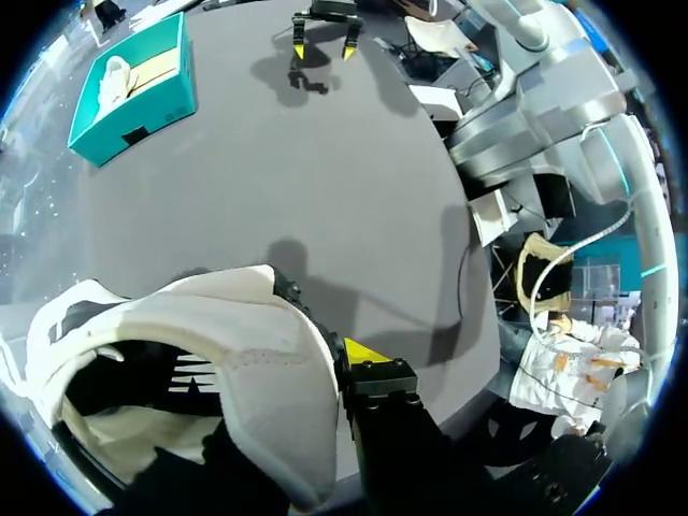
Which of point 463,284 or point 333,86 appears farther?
point 463,284

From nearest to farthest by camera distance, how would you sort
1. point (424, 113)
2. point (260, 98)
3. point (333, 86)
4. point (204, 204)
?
point (204, 204), point (260, 98), point (333, 86), point (424, 113)

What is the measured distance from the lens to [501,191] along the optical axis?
37.06 inches

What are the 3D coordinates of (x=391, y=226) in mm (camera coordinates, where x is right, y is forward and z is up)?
(121, 485, 68)

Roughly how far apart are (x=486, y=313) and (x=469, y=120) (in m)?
0.77

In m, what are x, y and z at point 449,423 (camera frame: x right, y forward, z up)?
(1.014, 1.444, -1.483)

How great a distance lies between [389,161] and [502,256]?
171.0 centimetres

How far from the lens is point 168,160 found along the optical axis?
35.0cm

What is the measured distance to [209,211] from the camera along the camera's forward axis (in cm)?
37.9

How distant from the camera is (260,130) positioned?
412 millimetres

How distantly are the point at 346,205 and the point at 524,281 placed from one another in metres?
1.71

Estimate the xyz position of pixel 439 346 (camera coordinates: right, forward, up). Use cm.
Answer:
(26.5, 51.3, -23.1)

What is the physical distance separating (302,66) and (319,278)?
554 millimetres

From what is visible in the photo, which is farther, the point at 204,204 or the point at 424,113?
the point at 424,113

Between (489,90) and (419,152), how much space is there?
873 millimetres

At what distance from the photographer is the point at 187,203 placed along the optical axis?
1.200 ft

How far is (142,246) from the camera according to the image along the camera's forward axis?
0.33 meters

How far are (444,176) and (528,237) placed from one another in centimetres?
137.9

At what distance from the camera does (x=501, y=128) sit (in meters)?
0.54

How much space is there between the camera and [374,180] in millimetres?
479

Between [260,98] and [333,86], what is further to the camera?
[333,86]

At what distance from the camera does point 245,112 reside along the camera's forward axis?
402mm

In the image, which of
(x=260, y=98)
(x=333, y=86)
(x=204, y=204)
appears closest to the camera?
(x=204, y=204)
